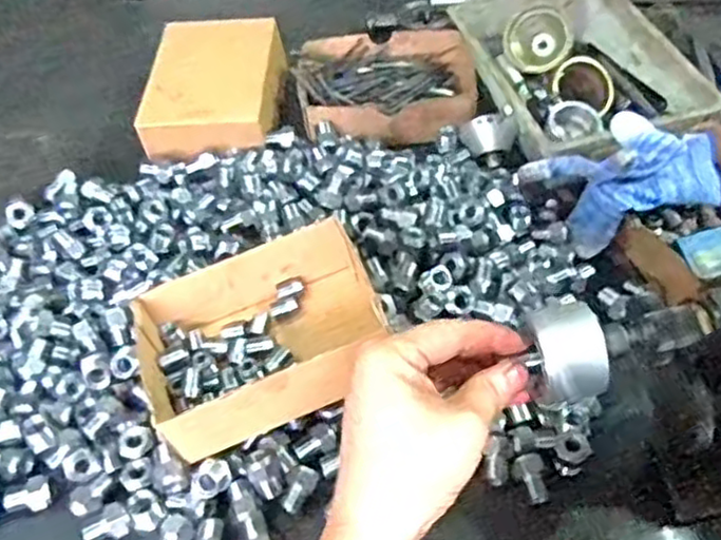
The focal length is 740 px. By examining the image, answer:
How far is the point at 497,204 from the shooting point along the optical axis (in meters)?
0.624

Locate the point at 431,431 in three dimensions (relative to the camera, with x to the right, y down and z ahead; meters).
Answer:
(0.031, 0.070, 0.316)

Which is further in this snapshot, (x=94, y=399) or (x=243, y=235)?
(x=243, y=235)

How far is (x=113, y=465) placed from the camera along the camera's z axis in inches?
19.49

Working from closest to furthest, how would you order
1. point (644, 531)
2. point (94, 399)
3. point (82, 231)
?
point (644, 531) → point (94, 399) → point (82, 231)

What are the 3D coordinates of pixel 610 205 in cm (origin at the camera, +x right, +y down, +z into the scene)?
(20.2, -5.2, 59.2)

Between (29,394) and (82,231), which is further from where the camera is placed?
(82,231)

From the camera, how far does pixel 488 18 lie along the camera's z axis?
0.789 m

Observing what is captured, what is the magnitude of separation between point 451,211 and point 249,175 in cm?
18.4

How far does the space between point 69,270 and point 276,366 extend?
23.2 cm

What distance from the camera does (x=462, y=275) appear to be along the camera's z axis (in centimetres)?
56.5

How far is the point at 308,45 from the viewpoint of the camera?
778mm

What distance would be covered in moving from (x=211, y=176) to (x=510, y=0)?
0.374 meters

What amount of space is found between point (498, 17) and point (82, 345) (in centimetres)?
53.4

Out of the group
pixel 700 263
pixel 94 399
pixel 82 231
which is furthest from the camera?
pixel 82 231

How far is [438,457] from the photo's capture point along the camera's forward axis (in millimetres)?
315

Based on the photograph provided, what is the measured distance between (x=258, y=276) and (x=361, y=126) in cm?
22.3

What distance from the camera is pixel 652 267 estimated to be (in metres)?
0.580

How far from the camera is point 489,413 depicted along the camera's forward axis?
0.331 meters

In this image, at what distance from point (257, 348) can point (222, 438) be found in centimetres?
6.6

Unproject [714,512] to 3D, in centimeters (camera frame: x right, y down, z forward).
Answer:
(23.2, 15.9, 47.6)

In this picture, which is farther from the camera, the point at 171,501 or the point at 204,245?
the point at 204,245

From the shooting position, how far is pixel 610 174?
23.09 inches
